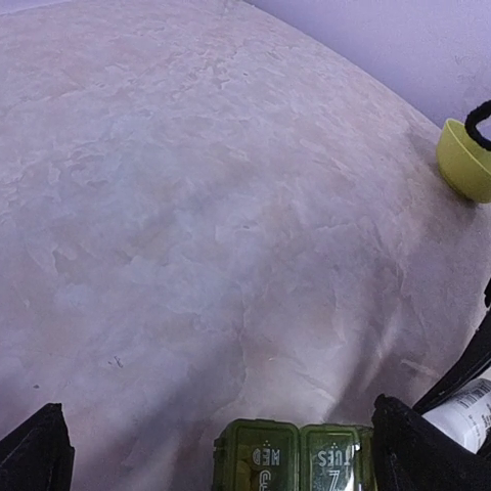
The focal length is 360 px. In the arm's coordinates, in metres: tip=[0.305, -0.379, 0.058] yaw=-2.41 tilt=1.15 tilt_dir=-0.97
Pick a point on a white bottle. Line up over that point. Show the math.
White bottle: at (475, 414)
Spot straight below the gripper: (185, 445)
Error right in the picture ≈ 0.107 m
Error up in the picture ≈ -0.006 m, ignoring height (the point only appears above the landing spot because of the viewpoint)
Picture right, in the arm's axes = (cos(yaw), sin(yaw)) = (cos(-2.41), sin(-2.41)) = (-0.744, -0.668)
Picture up, in the arm's axes = (-sin(yaw), cos(yaw)) = (0.668, -0.744)
Move = error right × picture right + error up × picture up = 0.107 × (-0.744, -0.668) + (-0.006) × (0.668, -0.744) = (-0.084, -0.067) m
New position = tip + move = (0.305, -0.379) + (-0.084, -0.067) = (0.221, -0.446) m
Distance to move = √((-0.084)² + (-0.067)²) = 0.107 m
Lined up to begin with (within 0.02 m)? 0.107 ≥ 0.02, so no
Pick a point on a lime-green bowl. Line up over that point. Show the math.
Lime-green bowl: at (475, 171)
Spot straight below the gripper: (185, 445)
Error right in the picture ≈ 0.278 m
Error up in the picture ≈ 0.222 m
Picture right, in the arm's axes = (cos(yaw), sin(yaw)) = (cos(-2.41), sin(-2.41)) = (-0.744, -0.668)
Picture up, in the arm's axes = (-sin(yaw), cos(yaw)) = (0.668, -0.744)
Move = error right × picture right + error up × picture up = 0.278 × (-0.744, -0.668) + 0.222 × (0.668, -0.744) = (-0.059, -0.351) m
New position = tip + move = (0.305, -0.379) + (-0.059, -0.351) = (0.246, -0.730) m
Distance to move = √((-0.059)² + (-0.351)²) = 0.356 m
Lined up to begin with (within 0.02 m)? 0.356 ≥ 0.02, so no
